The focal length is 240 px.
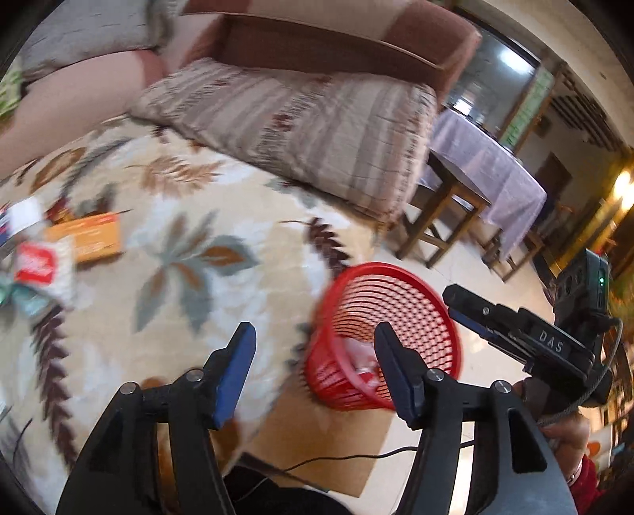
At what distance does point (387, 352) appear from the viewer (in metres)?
0.096

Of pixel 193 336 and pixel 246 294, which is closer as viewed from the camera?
pixel 193 336

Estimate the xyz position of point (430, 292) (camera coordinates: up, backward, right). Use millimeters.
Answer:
(-44, -339, 173)

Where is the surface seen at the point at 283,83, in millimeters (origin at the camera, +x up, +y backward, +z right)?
(456, -490, -82)

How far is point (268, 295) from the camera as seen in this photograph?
0.859ft

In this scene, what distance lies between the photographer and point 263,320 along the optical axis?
0.795 feet

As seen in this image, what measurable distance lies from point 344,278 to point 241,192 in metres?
0.205

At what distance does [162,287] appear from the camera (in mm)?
215

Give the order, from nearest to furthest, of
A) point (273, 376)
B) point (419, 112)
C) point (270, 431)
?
point (273, 376)
point (270, 431)
point (419, 112)

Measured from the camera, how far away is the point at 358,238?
0.397m

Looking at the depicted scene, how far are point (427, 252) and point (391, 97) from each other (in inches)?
41.55

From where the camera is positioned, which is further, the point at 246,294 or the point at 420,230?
the point at 420,230

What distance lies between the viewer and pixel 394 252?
1151mm

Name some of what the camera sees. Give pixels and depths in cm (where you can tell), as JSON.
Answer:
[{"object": "orange box", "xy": [92, 237]}, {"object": "red basket", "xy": [412, 305], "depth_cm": 35.8}, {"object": "leaf-print blanket", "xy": [190, 253], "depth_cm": 25.4}, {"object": "striped cushion", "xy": [309, 118], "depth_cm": 41.2}]

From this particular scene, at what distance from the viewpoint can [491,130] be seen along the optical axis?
2.166 metres

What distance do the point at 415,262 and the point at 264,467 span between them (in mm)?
1124

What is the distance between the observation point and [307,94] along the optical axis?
450mm

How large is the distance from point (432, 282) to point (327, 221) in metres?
0.953
